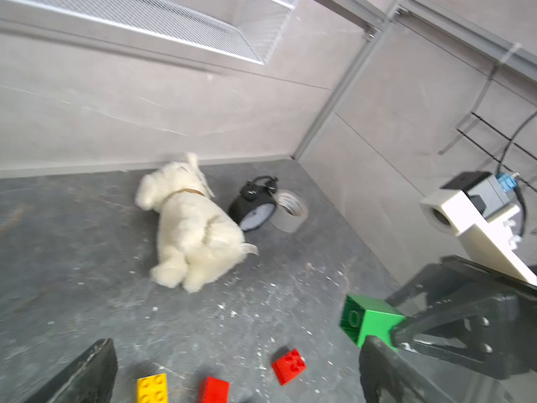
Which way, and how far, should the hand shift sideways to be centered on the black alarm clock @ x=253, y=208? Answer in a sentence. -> The sideways correction needed to align the end effector with the black alarm clock @ x=253, y=208 is 33 millimetres right.
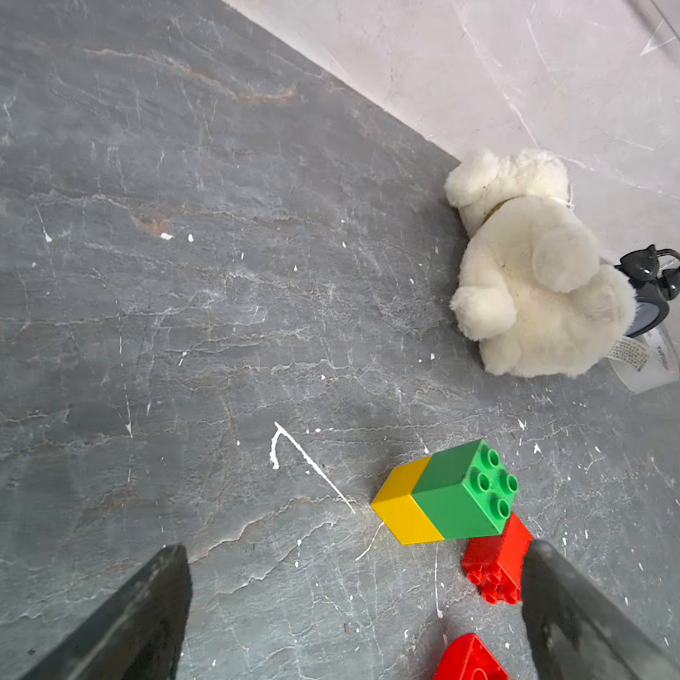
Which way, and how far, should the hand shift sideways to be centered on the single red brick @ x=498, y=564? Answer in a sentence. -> The sideways correction needed to align the end effector with the single red brick @ x=498, y=564 is 89 millimetres right.
